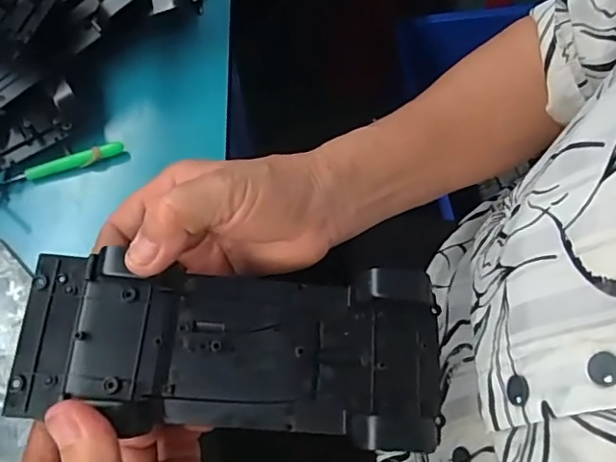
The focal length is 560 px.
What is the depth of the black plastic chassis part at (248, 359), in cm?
26.2
